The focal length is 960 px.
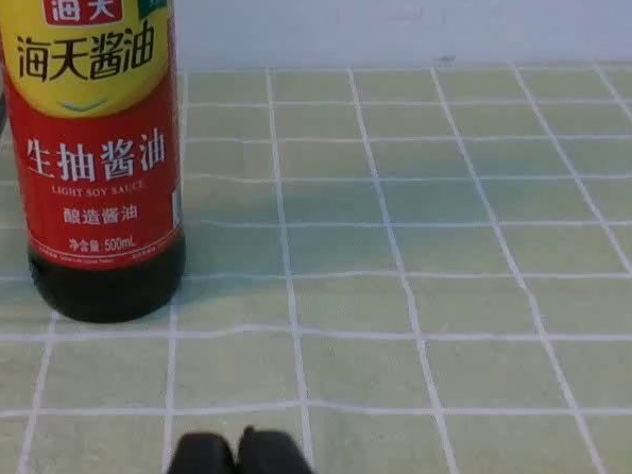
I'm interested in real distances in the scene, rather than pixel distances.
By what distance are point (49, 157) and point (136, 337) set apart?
8.6 centimetres

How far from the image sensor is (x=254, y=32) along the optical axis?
1.869ft

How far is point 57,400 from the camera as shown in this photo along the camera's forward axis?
1.138 feet

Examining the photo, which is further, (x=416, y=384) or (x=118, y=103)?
(x=416, y=384)

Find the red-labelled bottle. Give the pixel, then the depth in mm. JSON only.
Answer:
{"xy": [94, 88], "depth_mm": 315}

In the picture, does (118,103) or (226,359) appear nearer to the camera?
(118,103)

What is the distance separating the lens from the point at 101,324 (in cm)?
38.2

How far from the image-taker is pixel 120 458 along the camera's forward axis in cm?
32.9

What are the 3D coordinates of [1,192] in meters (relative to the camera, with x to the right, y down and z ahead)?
(-0.151, -0.022, 0.451)

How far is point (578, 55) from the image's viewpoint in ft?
2.000

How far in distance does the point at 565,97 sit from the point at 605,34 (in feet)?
0.189

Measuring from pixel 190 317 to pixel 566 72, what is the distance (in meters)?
0.315

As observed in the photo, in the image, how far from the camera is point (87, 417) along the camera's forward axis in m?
0.342

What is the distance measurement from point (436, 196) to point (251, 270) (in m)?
0.111

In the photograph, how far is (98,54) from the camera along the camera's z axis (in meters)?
0.308

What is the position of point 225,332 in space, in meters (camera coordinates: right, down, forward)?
(-0.036, 0.039, 0.388)

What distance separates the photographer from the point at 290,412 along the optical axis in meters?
0.355

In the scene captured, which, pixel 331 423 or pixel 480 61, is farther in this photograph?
pixel 480 61
